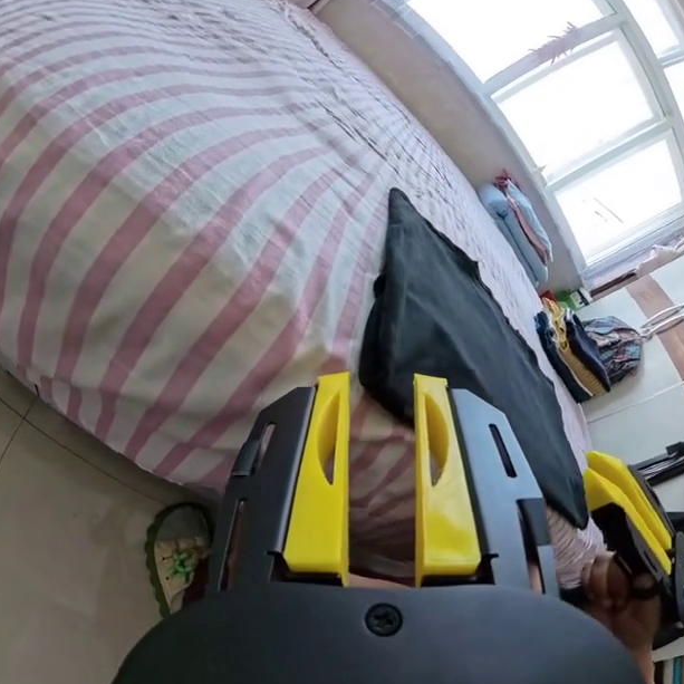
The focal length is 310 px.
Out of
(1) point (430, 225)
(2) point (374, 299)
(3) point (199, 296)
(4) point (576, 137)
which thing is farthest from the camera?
(4) point (576, 137)

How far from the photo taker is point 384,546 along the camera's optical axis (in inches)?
17.71

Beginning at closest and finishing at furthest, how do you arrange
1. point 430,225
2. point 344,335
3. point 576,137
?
point 344,335 < point 430,225 < point 576,137

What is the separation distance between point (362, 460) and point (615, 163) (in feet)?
14.13

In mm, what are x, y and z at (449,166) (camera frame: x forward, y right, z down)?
(1917, 703, -1223)

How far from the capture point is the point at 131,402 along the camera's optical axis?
0.25m

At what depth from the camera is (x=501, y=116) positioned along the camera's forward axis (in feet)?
7.83

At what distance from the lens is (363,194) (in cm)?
53.9

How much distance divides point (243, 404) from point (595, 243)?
4.62m

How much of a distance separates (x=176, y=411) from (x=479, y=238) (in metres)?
1.41

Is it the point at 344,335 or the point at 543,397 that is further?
the point at 543,397

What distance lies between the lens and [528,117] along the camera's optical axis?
2.46 meters

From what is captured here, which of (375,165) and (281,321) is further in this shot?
(375,165)

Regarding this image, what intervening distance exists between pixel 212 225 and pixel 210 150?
100 mm

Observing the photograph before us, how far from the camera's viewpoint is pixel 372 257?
0.43 meters

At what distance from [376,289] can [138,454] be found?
13.87 inches

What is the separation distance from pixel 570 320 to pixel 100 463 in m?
2.05

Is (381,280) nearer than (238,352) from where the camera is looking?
No

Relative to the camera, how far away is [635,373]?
207.8 cm

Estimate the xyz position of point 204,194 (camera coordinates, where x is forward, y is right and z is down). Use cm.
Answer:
(24.4, -11.9, -12.7)

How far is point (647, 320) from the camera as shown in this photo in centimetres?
221.3

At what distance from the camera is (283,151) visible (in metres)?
0.40

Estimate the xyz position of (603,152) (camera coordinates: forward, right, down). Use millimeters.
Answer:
(2350, 2762, -2206)
